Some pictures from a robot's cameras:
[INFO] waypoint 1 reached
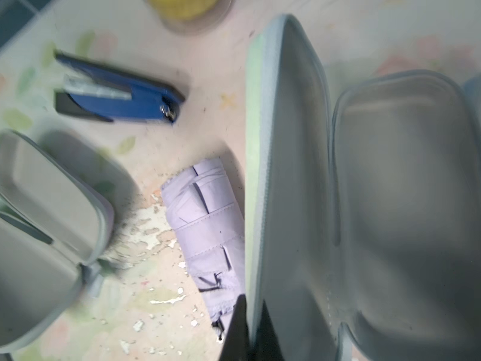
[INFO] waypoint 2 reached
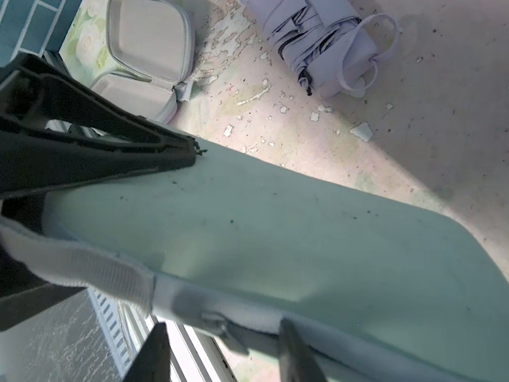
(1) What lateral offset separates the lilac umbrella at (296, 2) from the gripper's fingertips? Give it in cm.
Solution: right by 6.5
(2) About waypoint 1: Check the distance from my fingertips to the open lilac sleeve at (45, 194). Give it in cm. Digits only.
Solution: 27.3
